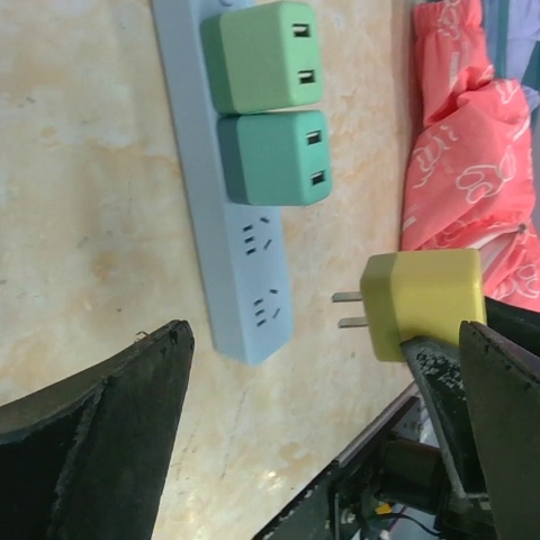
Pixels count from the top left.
(1) Which side of the light blue power strip at pixel (234,231) needs a block so the plug at pixel (424,302) can't slide sideways into it, left or right, from the camera's view?
Solution: right
(2) Tap the plug at pixel (424,302) on its side nearest the light blue power strip at pixel (234,231). Does it scoot left or right as the camera sees it?
Solution: right
